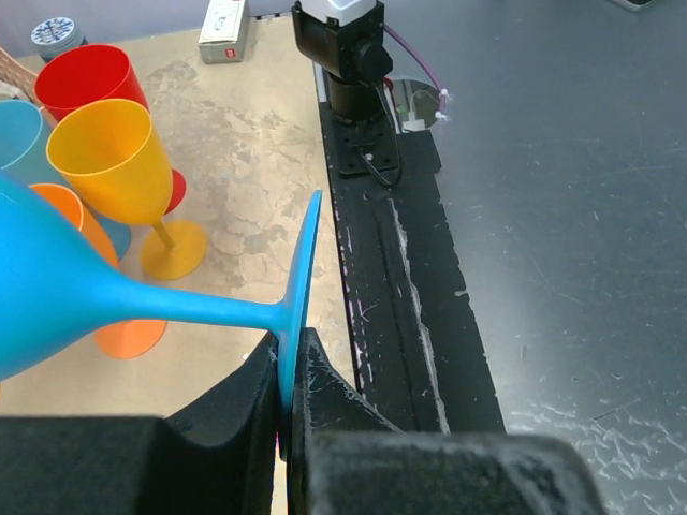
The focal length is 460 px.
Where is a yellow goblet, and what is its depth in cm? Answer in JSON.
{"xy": [105, 147], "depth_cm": 39.4}
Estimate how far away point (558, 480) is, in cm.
3.2
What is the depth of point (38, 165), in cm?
36.2
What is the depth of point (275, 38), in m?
0.67
